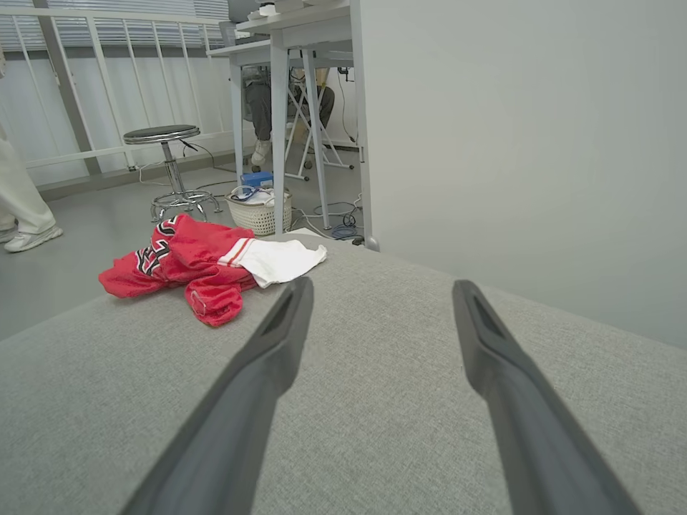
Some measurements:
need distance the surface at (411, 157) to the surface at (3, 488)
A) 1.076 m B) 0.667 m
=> B
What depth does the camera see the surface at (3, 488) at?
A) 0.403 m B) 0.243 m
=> B
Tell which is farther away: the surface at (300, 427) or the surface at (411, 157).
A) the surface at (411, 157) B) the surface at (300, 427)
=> A
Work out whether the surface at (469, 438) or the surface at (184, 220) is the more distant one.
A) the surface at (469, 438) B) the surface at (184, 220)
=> B
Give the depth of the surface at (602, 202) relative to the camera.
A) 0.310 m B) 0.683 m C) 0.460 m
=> C
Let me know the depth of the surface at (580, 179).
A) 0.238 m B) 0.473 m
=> B
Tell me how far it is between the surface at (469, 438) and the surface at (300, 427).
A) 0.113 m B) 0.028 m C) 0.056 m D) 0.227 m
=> A
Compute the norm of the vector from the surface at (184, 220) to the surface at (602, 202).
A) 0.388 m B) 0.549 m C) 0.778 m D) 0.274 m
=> B
